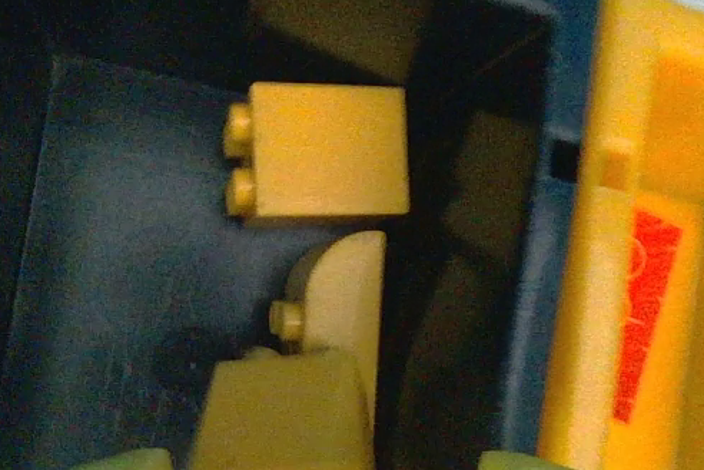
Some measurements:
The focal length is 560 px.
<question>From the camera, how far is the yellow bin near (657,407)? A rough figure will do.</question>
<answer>That's 19 cm.</answer>
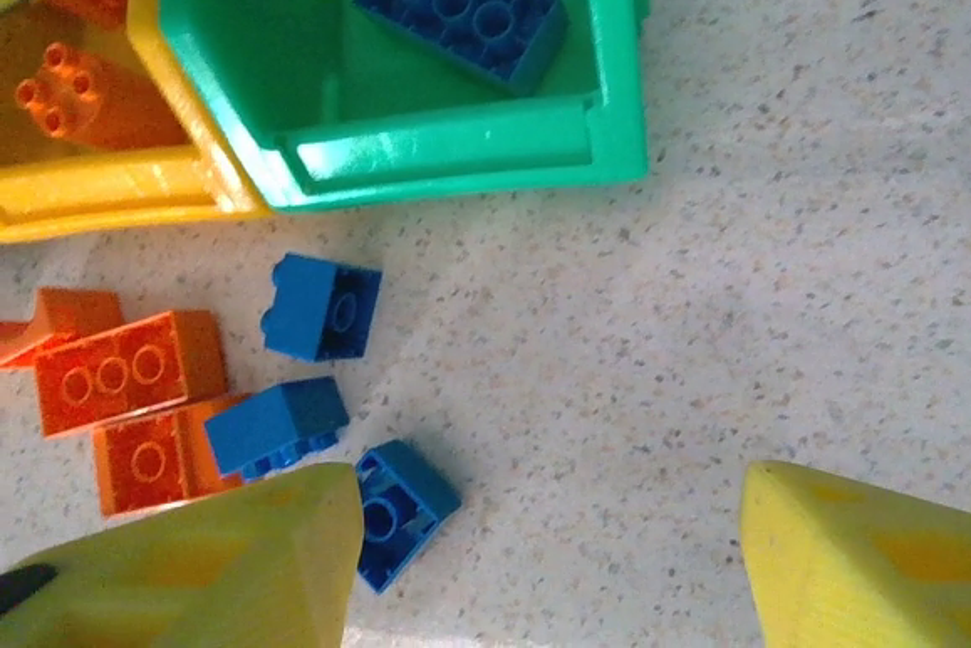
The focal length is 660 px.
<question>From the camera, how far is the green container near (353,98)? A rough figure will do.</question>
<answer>That's 24 cm.</answer>
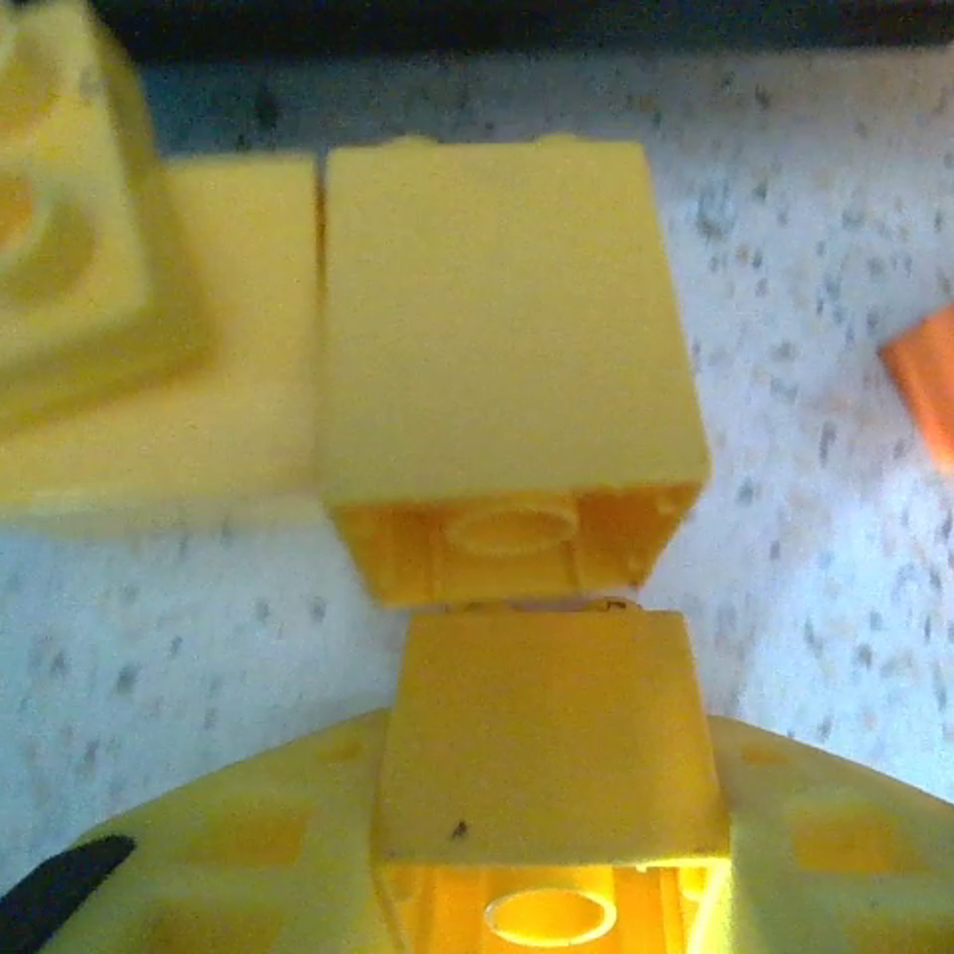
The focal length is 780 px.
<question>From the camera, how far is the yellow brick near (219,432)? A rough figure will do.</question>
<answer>That's 7 cm.</answer>
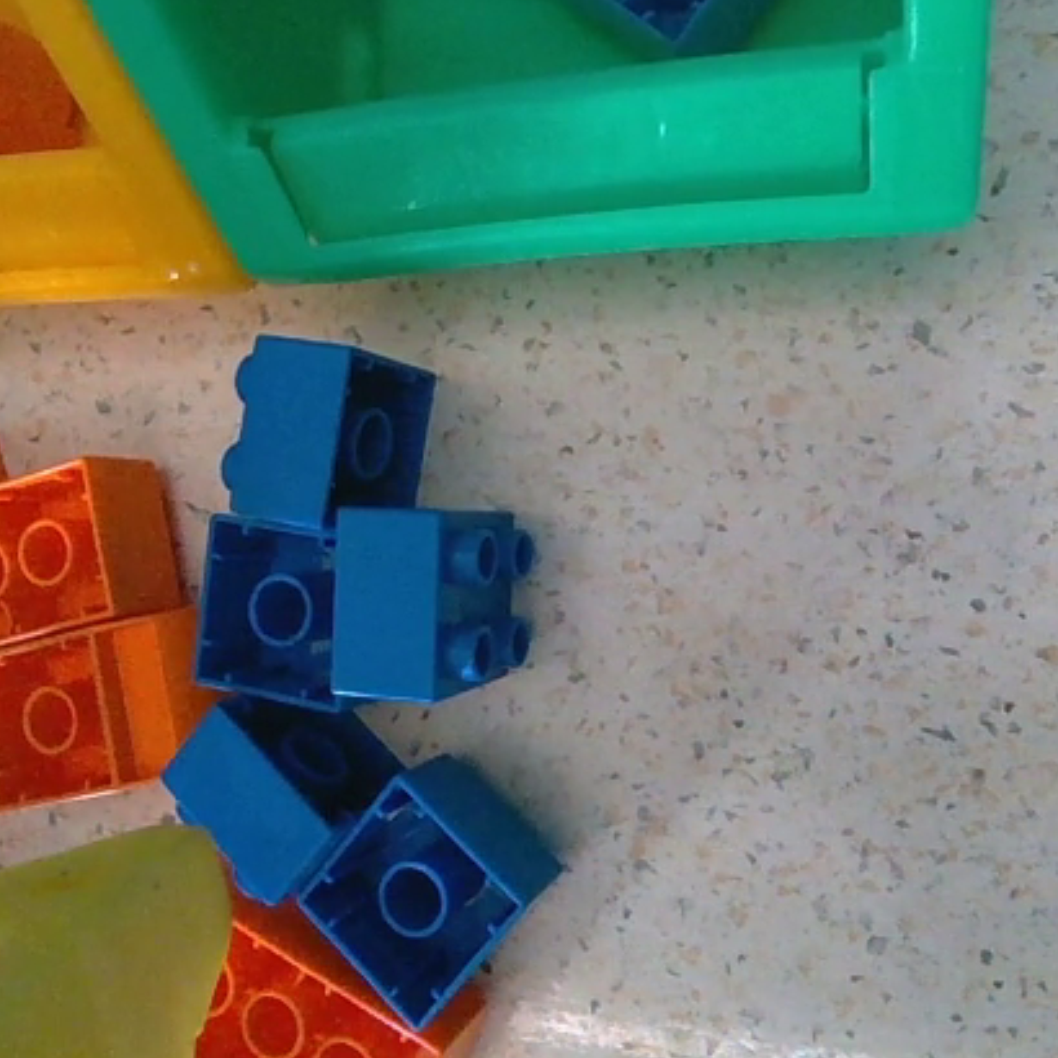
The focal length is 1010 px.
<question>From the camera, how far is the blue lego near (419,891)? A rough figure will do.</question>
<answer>That's 18 cm.</answer>
